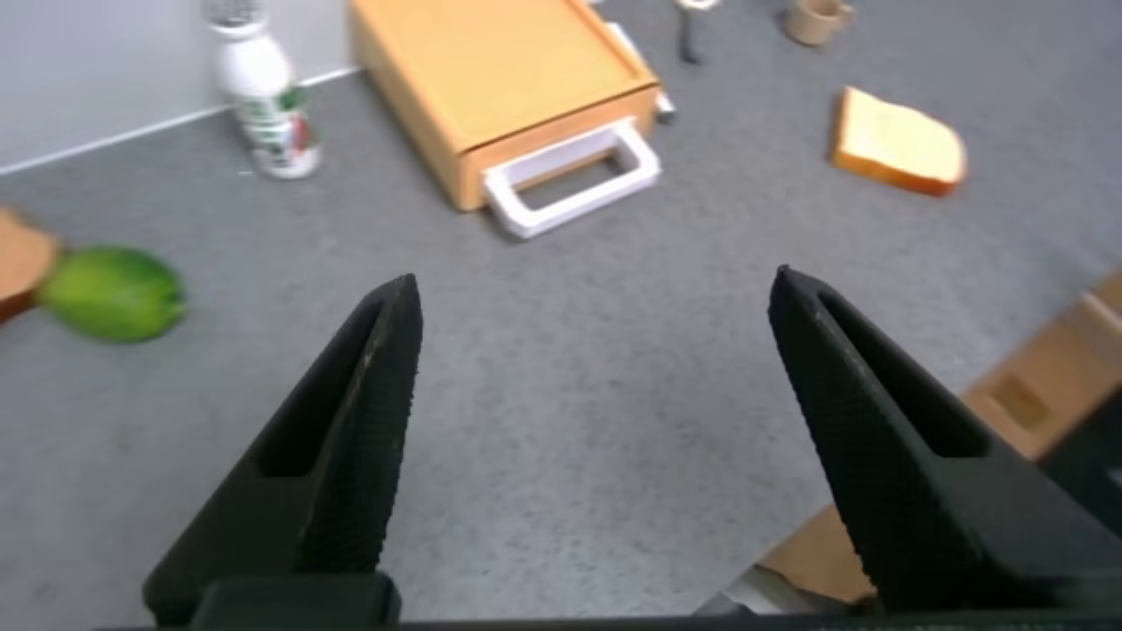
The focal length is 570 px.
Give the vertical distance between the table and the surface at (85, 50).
approximately 78 millimetres
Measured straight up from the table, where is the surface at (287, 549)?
approximately 330 millimetres
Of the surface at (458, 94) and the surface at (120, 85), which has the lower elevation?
the surface at (120, 85)
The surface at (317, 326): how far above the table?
approximately 0 millimetres
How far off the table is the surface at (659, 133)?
approximately 0 millimetres
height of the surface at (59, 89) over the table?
approximately 54 millimetres
